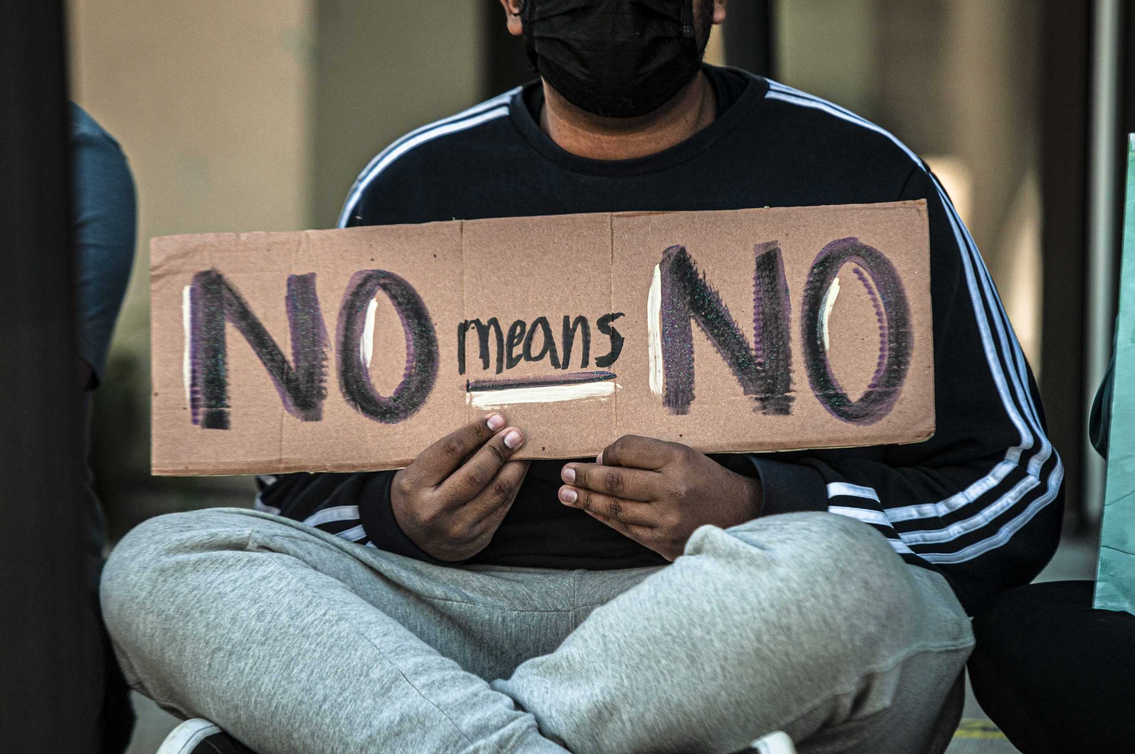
Question: Depth estimate for the black long-sleeve shirt @ [724, 168], please.
Answer: 4.3 ft.

Question: I want to know how far the black long-sleeve shirt @ [724, 168] is from the cardboard sign @ [542, 337].
Answer: 0.7 ft.

Question: Give an estimate of the overall length of the cardboard sign @ [542, 337].
Answer: 1.8 ft.

Question: how far away is the cardboard sign @ [542, 337] from the camera in this shot
Answer: 4.0 ft.

